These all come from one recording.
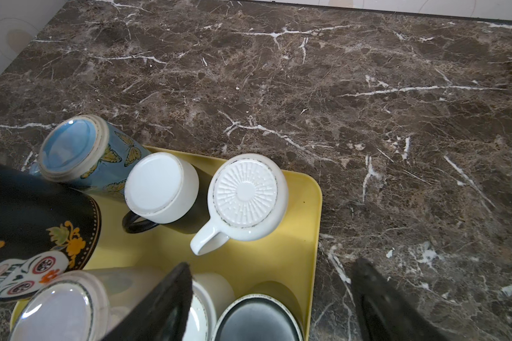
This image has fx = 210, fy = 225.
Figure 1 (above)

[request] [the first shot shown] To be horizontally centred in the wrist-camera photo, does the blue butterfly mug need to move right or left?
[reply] right
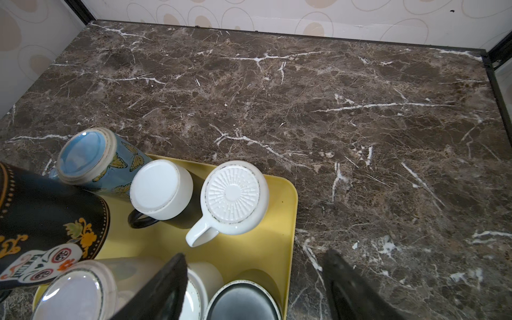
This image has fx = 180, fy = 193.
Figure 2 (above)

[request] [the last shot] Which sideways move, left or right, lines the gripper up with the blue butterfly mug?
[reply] left
